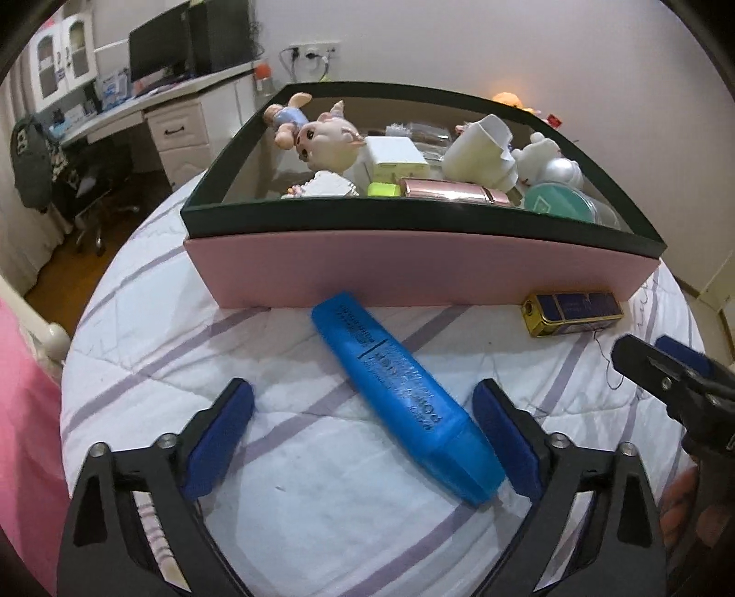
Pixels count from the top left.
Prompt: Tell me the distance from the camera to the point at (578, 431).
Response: 9.5 cm

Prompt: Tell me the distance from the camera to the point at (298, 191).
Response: 13.7 cm

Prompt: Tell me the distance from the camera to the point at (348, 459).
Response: 9.2 cm

